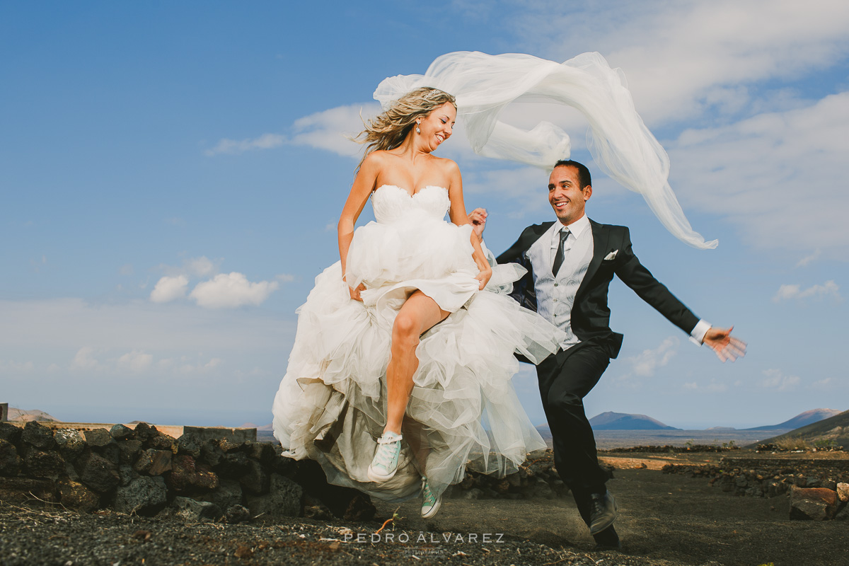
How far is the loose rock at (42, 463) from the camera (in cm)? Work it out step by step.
Opposite edges: (23, 464), (65, 464)
Physical size ≈ 29.9 cm
Size in pixels = 65 − 23 = 42 px
Focal length ≈ 610 px
Distance from the camera = focal length × physical size / size in pixels = 610 × 29.9 / 42 = 434.3 cm
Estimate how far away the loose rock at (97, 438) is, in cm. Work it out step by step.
Opposite edges: (85, 440), (114, 440)
Physical size ≈ 22.3 cm
Size in pixels = 114 − 85 = 29 px
Distance from the camera = focal length × physical size / size in pixels = 610 × 22.3 / 29 = 469.1 cm
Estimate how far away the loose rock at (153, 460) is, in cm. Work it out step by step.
Opposite edges: (133, 465), (172, 465)
Physical size ≈ 30.6 cm
Size in pixels = 172 − 133 = 39 px
Distance from the camera = focal length × physical size / size in pixels = 610 × 30.6 / 39 = 478.6 cm
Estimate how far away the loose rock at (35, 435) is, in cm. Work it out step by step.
Opposite edges: (22, 432), (54, 443)
Physical size ≈ 24.7 cm
Size in pixels = √((54 − 22)² + (443 − 432)²) = 34 px
Distance from the camera = focal length × physical size / size in pixels = 610 × 24.7 / 34 = 443.1 cm
